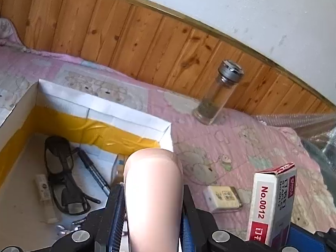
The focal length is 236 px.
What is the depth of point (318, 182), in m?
0.689
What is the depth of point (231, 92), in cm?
60.6
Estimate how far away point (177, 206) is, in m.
0.092
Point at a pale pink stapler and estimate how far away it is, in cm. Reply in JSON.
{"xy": [153, 209], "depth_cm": 8.8}
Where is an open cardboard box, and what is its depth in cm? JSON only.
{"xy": [109, 111], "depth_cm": 35.3}
